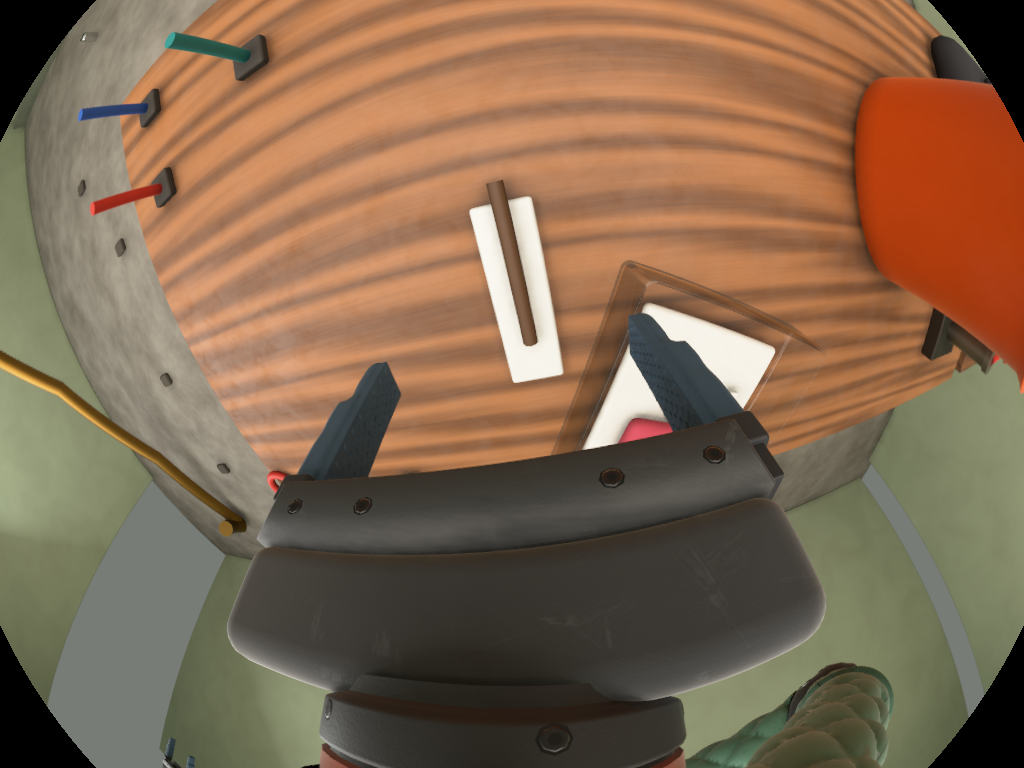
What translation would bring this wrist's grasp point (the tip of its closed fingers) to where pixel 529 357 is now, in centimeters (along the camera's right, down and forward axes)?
(2.1, -1.7, 22.3)

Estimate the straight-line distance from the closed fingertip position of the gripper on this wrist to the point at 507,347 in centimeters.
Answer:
21.8

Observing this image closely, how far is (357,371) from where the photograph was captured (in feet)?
1.296

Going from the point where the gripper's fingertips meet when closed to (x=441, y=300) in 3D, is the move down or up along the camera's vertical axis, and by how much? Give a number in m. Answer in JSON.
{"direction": "up", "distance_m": 0.075}

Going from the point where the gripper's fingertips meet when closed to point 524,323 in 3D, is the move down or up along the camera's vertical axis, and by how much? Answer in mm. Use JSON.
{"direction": "up", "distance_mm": 49}

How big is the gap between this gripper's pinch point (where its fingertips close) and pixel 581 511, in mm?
105

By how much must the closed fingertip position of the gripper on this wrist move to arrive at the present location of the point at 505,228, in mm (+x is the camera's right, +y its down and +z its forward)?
(-4, -128, 135)

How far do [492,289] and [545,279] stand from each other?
0.176 ft

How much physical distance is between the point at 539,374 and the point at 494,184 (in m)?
0.210

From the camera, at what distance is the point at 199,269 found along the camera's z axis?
304mm

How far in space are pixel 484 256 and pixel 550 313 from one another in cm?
8.9

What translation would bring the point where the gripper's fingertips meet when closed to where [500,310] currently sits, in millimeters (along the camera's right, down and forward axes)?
(-10, -63, 193)

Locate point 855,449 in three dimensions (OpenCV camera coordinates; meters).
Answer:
(2.542, 0.485, 1.573)

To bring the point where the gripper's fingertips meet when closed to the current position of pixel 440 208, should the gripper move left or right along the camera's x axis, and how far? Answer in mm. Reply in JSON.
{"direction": "left", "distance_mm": 66}

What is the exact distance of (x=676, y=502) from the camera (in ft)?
0.165

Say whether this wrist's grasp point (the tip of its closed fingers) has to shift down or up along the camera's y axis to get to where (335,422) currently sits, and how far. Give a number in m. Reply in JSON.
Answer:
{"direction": "down", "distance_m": 0.027}

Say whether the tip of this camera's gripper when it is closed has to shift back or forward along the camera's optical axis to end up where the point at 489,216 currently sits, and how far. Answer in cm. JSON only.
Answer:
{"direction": "forward", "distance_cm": 13.9}

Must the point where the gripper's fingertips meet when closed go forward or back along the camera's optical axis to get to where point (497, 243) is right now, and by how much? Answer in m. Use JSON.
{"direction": "forward", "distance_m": 0.154}

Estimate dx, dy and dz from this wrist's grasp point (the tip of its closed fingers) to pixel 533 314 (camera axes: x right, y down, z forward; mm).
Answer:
(24, -59, 195)

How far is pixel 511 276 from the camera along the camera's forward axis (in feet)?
1.032
